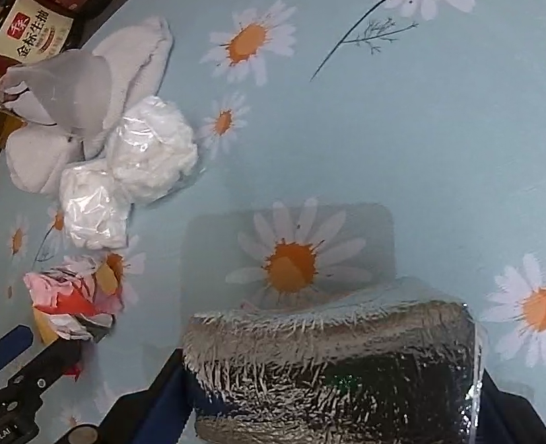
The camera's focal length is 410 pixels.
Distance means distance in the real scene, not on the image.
Straight-line distance, pixel (537, 370) to pixel (430, 116): 4.2 inches.
The range offset of pixel (430, 116) beyond pixel (492, 318) is 1.1 inches.
The camera sees pixel (161, 302) at a depth of 8.4 inches.
